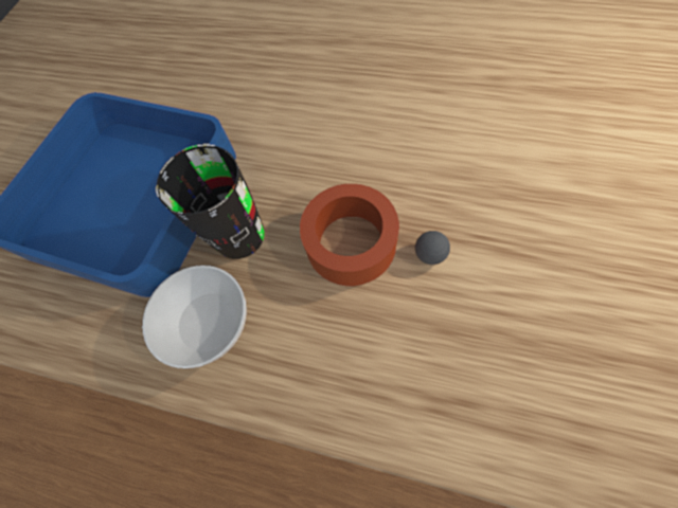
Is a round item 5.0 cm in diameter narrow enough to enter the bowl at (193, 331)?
yes

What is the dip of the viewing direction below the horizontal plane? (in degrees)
66

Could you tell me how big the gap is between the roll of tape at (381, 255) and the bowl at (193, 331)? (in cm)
8.1

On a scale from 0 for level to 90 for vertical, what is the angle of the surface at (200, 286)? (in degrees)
52

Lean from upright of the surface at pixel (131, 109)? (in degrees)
0

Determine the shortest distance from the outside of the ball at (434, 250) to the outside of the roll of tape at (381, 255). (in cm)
2.1

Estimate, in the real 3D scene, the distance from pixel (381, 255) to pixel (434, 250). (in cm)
6.0

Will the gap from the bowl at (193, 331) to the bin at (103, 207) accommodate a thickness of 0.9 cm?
yes

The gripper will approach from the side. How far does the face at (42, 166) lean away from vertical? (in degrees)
0

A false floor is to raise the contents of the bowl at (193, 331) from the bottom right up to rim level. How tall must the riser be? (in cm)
3.6

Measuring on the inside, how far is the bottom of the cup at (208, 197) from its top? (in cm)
12.2

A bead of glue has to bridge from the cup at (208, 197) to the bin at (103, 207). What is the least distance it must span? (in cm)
1.8

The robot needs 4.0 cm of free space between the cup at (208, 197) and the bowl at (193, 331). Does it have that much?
no

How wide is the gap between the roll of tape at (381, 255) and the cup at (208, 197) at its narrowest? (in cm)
5.1

